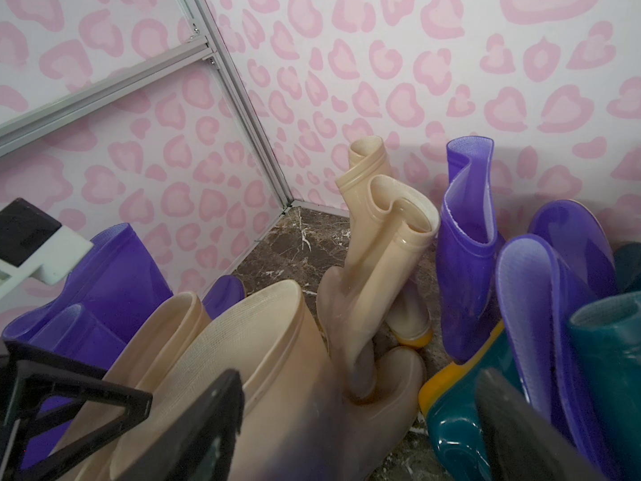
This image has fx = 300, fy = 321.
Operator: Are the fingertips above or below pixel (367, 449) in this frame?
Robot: above
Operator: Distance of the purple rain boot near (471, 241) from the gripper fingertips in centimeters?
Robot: approx. 16.8 cm
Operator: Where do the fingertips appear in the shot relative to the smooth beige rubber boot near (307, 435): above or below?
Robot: above
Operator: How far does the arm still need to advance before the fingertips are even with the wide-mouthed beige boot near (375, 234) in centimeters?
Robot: approx. 22.7 cm
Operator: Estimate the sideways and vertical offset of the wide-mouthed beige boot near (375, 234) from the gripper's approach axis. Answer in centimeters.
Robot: right: 1.9 cm, down: 7.9 cm
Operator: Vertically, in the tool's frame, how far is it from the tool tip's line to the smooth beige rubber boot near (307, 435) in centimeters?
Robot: down: 16.9 cm
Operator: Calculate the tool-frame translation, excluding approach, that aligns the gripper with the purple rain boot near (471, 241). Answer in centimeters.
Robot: right: 8.8 cm, down: 3.5 cm
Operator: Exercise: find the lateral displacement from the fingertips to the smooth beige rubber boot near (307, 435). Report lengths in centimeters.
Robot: left: 4.1 cm
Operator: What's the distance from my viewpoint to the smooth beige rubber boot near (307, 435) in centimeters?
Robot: approx. 24.2 cm
